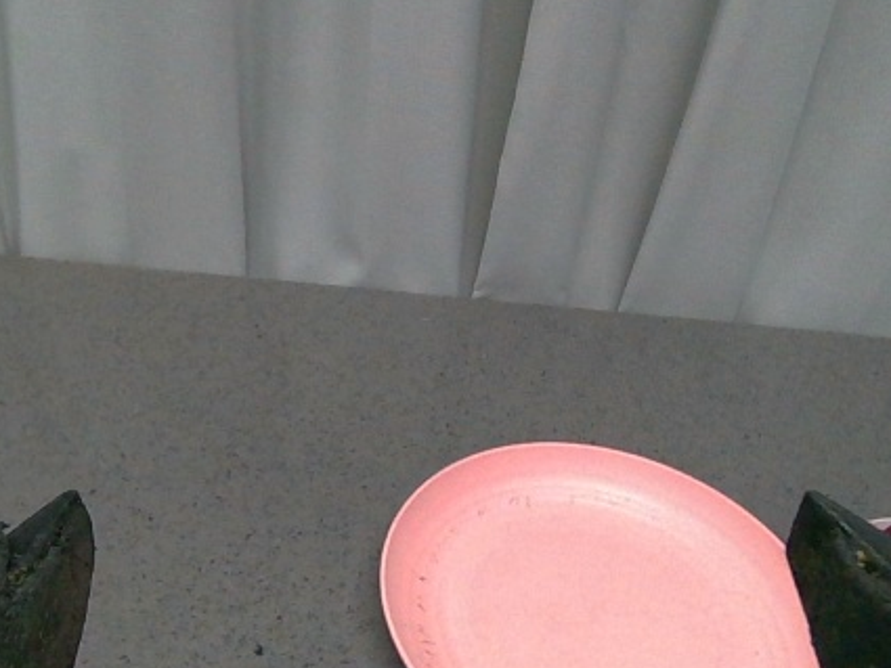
Measured at the fingertips, my distance to the plate at x=592, y=610 is 37 centimetres.
